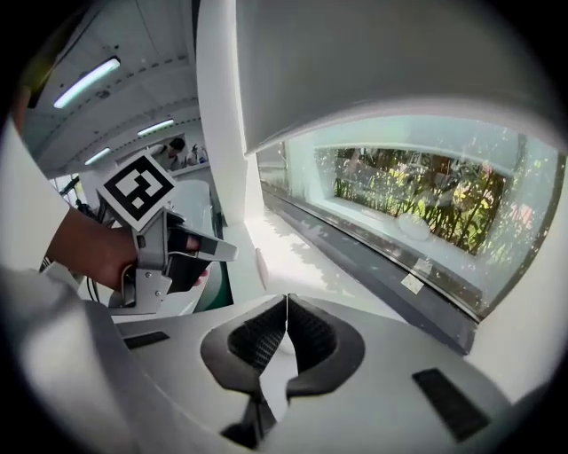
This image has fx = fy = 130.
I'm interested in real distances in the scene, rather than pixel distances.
Could you work out the distance between point (303,325) and point (272,349)?
3.3 cm or so.
Quick check: how far is point (209,194) from point (244,292)?
About 66.5 cm, straight-line.
depth from camera for point (244,292)
Somewhere near 30.1 cm.
Judge whether point (232,264) lies more than 27 cm away from the camera.
Yes
How much more depth does point (216,132) have than point (303,325)?
My estimate is 37.5 cm.
What depth does the camera see point (370,251) at?
I'd say 31.3 cm.
What's the additional depth of point (209,194) compared with point (272,349)?
65.4 cm behind.
